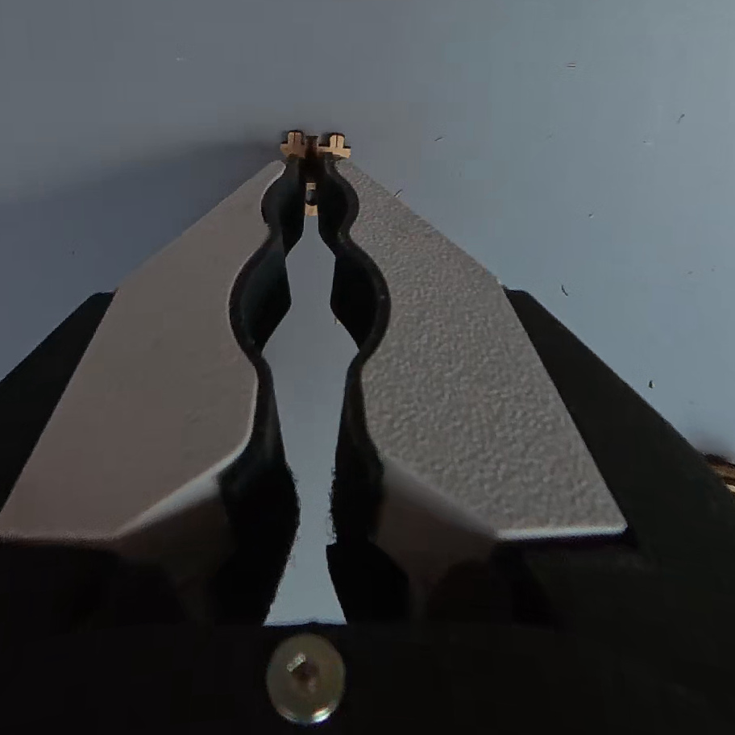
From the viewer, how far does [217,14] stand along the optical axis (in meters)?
0.133

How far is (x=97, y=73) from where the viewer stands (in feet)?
0.458

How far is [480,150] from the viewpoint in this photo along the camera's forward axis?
149 mm

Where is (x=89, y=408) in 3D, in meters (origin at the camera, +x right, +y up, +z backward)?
(-0.034, -0.004, -0.078)

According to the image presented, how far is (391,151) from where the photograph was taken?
149 mm

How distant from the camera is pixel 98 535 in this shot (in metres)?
0.068

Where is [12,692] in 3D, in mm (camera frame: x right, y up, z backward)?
(-27, -24, -54)

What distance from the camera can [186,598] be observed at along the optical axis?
0.079 meters

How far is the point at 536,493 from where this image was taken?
0.074 metres

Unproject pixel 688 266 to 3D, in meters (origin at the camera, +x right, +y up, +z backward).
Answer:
(0.077, 0.027, -0.163)

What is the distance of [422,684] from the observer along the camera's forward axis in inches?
2.24

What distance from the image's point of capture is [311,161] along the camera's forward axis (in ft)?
0.480
